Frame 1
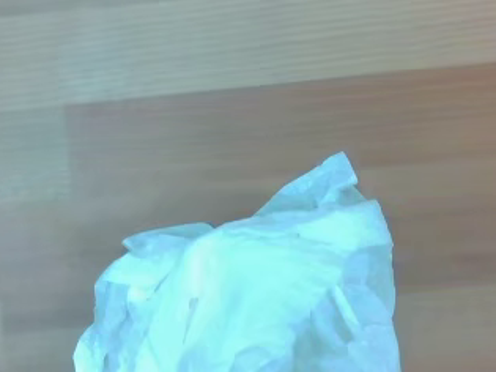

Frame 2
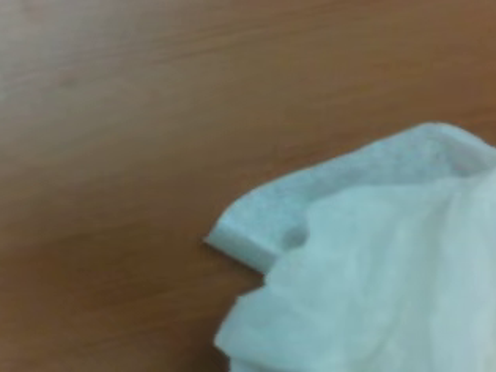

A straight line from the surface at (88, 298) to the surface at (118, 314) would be 0.5 centimeters long.
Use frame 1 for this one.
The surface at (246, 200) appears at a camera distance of 39.6 centimeters.
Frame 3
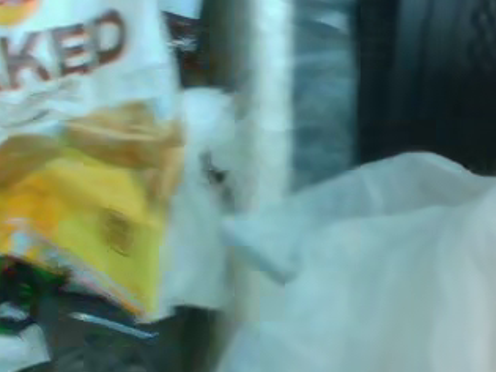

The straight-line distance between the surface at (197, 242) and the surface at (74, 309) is 7.5 centimeters.
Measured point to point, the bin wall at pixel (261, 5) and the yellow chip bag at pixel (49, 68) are 8.9 centimeters apart.
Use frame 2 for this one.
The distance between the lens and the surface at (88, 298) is 13.6 centimeters.
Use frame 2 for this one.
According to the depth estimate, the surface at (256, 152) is 13.4 centimeters from the camera.
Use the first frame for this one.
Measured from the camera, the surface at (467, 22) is 40.2 centimeters away.
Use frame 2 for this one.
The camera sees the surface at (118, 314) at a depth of 13.7 centimeters.
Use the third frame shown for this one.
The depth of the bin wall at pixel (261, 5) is 37.8 centimeters.
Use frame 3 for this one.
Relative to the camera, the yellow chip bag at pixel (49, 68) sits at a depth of 36.1 centimeters.
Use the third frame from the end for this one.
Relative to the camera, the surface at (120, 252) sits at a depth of 39.2 centimeters.
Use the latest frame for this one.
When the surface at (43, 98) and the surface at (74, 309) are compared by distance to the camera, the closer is the surface at (43, 98).
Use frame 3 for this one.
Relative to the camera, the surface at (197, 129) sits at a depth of 40.0 centimeters.
